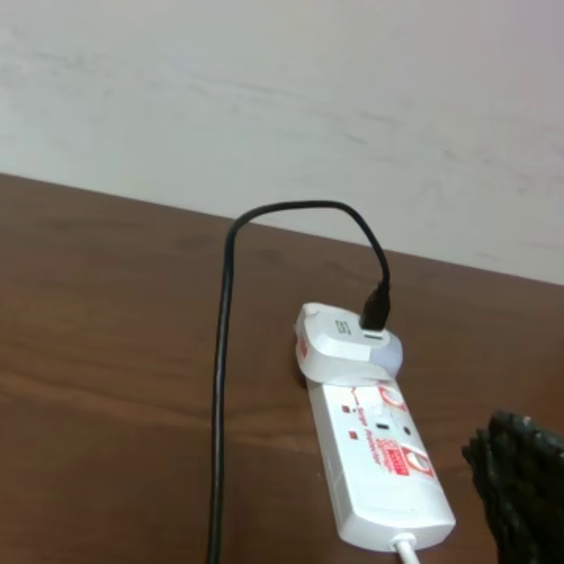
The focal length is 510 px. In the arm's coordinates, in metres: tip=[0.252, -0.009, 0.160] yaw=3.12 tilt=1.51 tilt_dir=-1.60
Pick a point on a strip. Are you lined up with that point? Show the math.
Strip: pixel (383, 461)
Spot straight below the gripper: below the picture
Error right in the picture ≈ 0.125 m
Error up in the picture ≈ 0.147 m
Picture right, in the arm's axes = (cos(yaw), sin(yaw)) = (cos(3.12), sin(3.12)) = (-1.000, 0.022)
Picture up, in the arm's axes = (-sin(yaw), cos(yaw)) = (-0.022, -1.000)
Move = error right × picture right + error up × picture up = 0.125 × (-1.000, 0.022) + 0.147 × (-0.022, -1.000) = (-0.128, -0.144) m
Target = tip + move = (0.252, -0.009) + (-0.128, -0.144) = (0.124, -0.153) m
Length of the move = √((-0.128)² + (-0.144)²) = 0.193 m
Lined up (within 0.02 m)? 0.193 ≥ 0.02, so no
